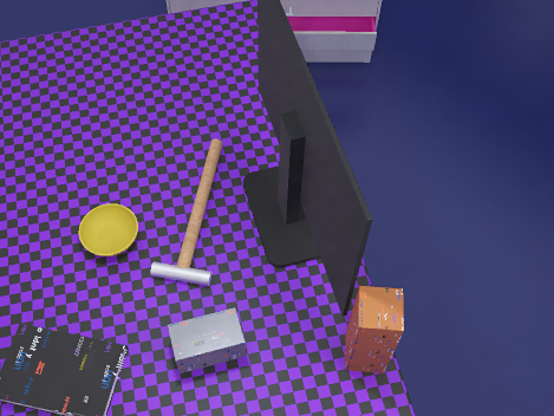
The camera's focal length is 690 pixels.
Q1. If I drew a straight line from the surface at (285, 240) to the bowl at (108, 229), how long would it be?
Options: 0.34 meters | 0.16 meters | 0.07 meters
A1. 0.34 meters

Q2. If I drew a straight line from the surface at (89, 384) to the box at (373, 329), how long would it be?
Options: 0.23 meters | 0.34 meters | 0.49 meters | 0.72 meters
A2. 0.49 meters

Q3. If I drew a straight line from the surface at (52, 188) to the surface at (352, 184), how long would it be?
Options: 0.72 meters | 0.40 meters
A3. 0.72 meters

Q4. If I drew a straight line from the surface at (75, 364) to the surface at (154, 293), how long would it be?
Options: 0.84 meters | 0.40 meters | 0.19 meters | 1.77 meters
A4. 0.19 meters

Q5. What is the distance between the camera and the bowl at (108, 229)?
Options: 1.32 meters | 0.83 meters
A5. 1.32 meters

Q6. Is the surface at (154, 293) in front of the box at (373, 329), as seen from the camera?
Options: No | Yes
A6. No

